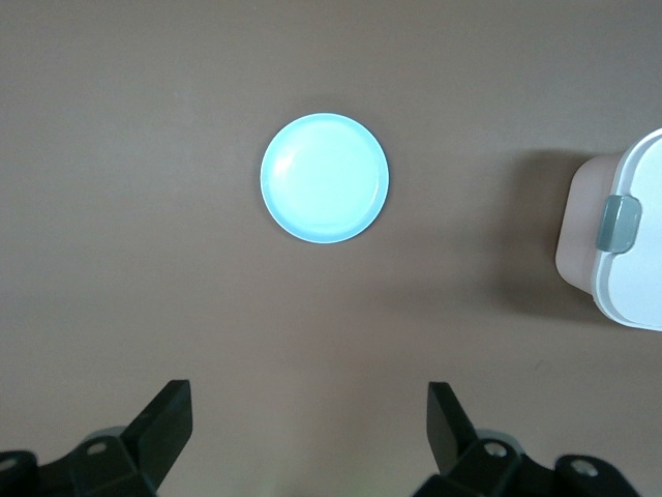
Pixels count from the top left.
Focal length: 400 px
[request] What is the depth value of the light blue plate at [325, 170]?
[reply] 59.3 centimeters
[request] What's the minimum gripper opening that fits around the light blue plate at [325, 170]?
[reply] 18.6 centimeters
